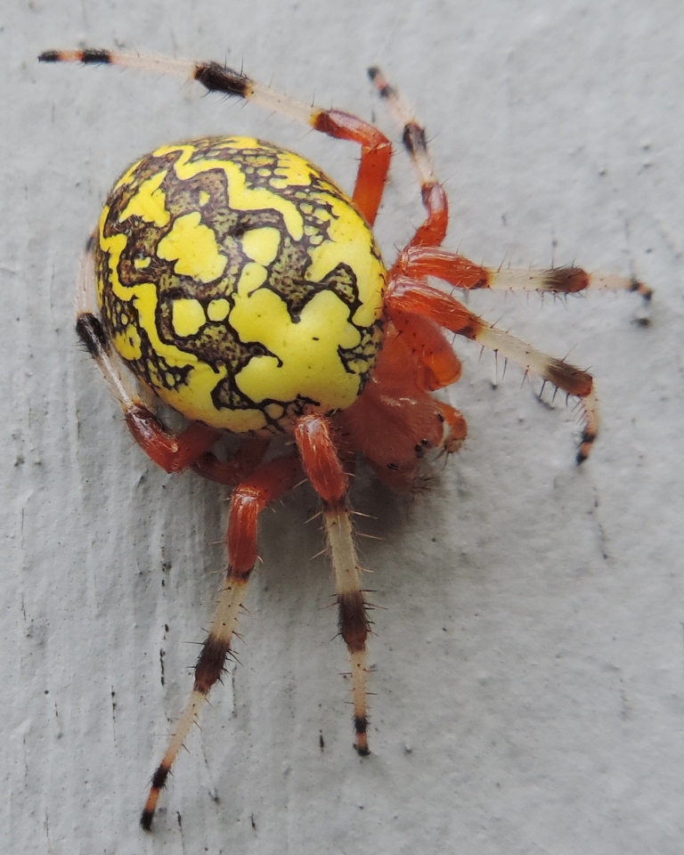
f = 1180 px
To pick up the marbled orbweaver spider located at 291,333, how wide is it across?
approximately 0.02 meters
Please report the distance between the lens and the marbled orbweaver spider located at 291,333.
approximately 0.04 meters
